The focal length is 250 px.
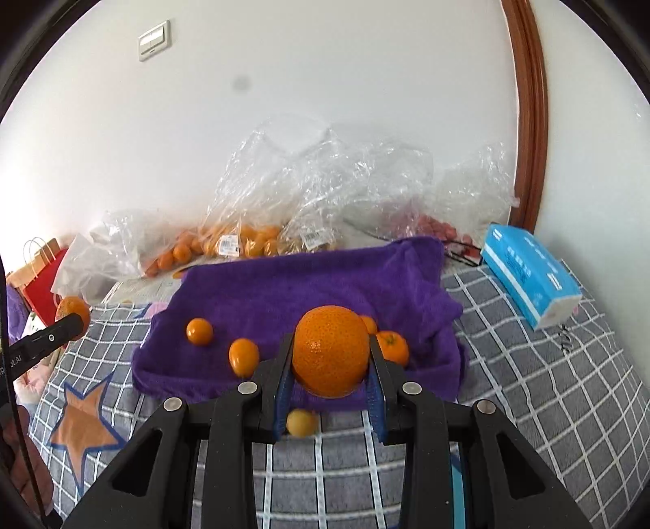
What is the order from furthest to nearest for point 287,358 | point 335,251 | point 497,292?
point 335,251 → point 497,292 → point 287,358

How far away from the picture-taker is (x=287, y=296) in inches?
12.98

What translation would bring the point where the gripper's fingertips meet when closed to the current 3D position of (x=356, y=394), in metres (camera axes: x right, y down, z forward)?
(0.020, 0.059, 0.058)

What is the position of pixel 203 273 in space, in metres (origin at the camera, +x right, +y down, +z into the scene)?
(-0.191, -0.006, 0.346)

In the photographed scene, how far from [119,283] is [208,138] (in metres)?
0.37

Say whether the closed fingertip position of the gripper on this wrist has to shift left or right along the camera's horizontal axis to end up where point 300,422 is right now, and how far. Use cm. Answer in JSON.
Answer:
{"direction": "left", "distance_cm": 2.4}

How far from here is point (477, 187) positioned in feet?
1.22

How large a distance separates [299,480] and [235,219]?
409mm

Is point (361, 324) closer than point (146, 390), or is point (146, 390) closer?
point (361, 324)

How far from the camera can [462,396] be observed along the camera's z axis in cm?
19.0

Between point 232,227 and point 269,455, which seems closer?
point 269,455

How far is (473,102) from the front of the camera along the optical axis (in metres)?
0.36

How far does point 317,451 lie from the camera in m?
0.17

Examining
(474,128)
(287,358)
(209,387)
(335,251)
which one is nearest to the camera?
(287,358)

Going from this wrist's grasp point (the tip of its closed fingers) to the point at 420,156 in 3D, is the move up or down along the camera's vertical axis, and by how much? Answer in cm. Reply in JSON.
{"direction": "up", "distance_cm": 18.4}

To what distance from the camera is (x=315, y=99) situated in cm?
37.4

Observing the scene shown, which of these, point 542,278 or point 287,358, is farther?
point 542,278

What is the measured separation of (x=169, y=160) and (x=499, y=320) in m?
0.65

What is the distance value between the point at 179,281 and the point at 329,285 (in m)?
0.27

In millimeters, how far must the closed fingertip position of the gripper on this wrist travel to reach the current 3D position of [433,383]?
113

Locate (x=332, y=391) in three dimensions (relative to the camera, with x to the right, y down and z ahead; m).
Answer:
(0.001, 0.044, 0.090)

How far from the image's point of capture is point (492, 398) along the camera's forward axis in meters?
0.17

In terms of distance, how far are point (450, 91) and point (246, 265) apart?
501 mm

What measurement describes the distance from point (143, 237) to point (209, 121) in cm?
25.7

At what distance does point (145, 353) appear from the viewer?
215 millimetres

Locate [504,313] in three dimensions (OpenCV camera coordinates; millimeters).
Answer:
(210, 43, 245)

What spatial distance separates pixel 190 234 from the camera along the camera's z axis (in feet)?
1.52
